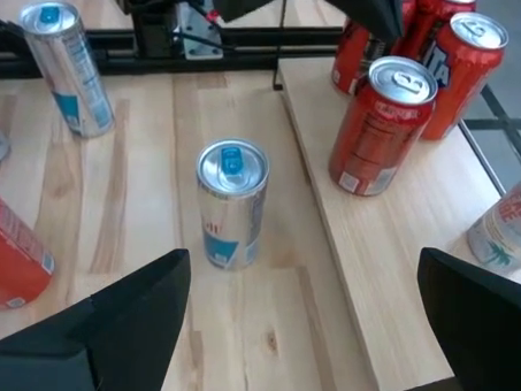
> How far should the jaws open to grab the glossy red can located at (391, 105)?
5.9 cm wide.
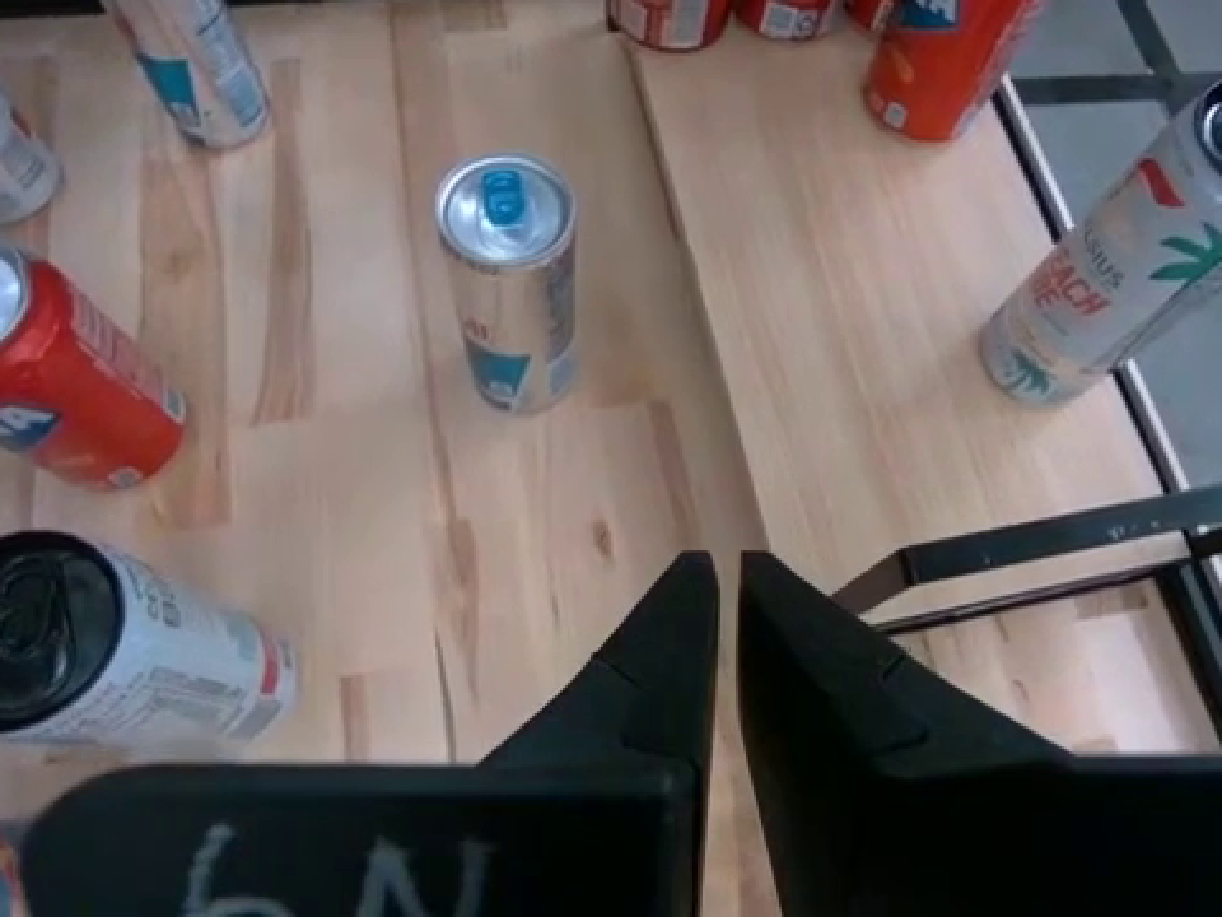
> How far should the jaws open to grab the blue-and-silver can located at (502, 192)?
4.6 cm wide.
